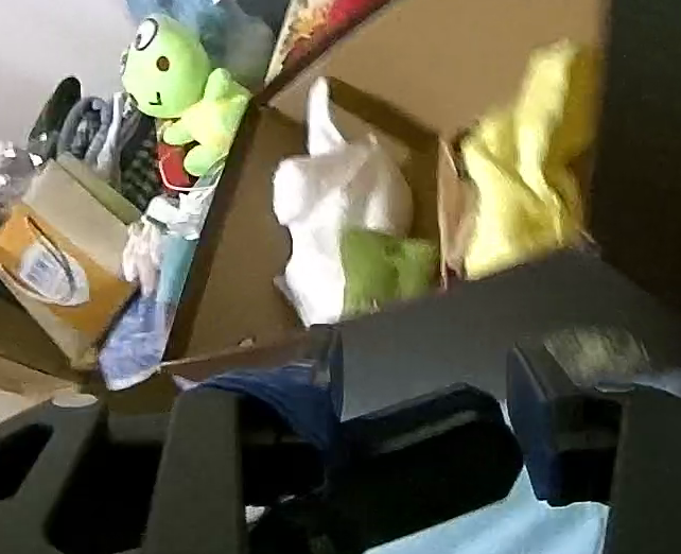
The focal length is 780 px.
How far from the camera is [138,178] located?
1.119m

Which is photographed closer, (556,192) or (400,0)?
(556,192)

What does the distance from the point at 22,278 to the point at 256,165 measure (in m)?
0.606

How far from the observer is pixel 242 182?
1.761 feet

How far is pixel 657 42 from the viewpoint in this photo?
28.0 cm

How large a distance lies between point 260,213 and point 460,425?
1.224ft

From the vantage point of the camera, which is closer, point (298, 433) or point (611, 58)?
point (298, 433)

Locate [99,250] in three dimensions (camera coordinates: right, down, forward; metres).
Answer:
(-0.308, -0.027, 0.980)

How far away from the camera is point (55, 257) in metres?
0.986

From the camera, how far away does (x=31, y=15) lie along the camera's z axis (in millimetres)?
1258

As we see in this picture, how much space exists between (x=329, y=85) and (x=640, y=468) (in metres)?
0.472

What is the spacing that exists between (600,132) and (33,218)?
0.863m

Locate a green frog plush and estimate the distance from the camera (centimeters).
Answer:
(180, 92), 85.8 centimeters

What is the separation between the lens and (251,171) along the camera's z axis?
0.541 metres

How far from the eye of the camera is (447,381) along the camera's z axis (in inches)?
14.21

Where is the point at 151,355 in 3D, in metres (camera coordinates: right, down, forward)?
(-0.228, 0.097, 0.935)

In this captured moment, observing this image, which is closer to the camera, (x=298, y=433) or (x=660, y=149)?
(x=298, y=433)

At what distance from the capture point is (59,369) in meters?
1.294
